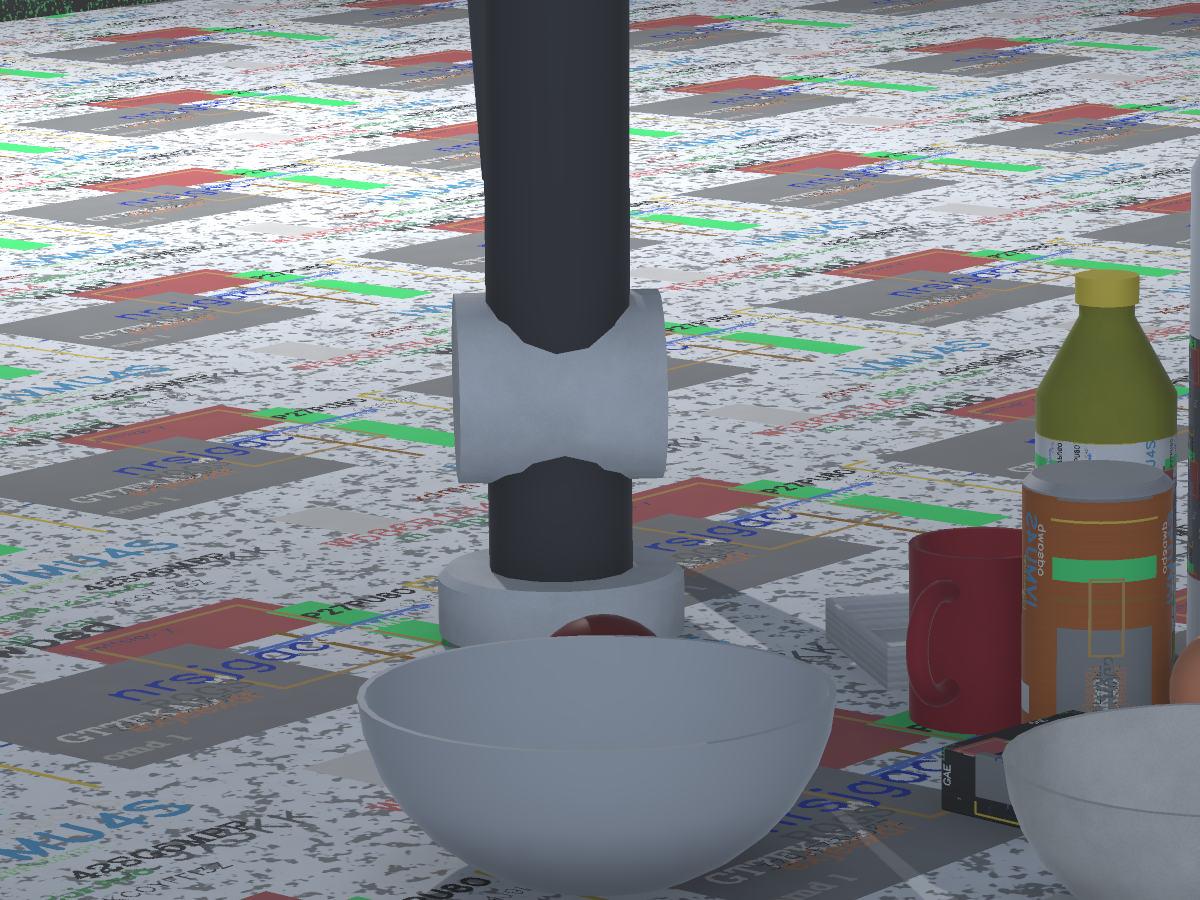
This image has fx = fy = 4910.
Q: What's the depth to the can @ column 1096, row 587? Report lengths in feet.
A: 7.0 ft.
Q: Is the bowl @ column 597, row 794 or is the mug @ column 965, row 629 the farther one from the camera?
A: The mug.
Q: Looking at this photo, what's the depth of the spot at pixel column 830, row 659? Report lengths in feet.
A: 7.7 ft.
Q: Along the viewing direction, how far away is the spot at pixel column 538, row 401? Report lengths in feet.
A: 7.6 ft.
Q: Along the viewing direction, how far away is the spot at pixel column 718, row 703? Report lengths in feet.
A: 6.8 ft.
Q: The spot at pixel column 1049, row 644: less than 3 ft from camera?
A: No.
Q: Give me the direct distance from the bowl @ column 597, row 794 to the spot at pixel column 538, row 401. Report lengths in feet.
A: 1.5 ft.
Q: If you measured from the camera, would the spot at pixel column 795, row 472 or the spot at pixel column 766, row 226 be closer?
A: The spot at pixel column 795, row 472.
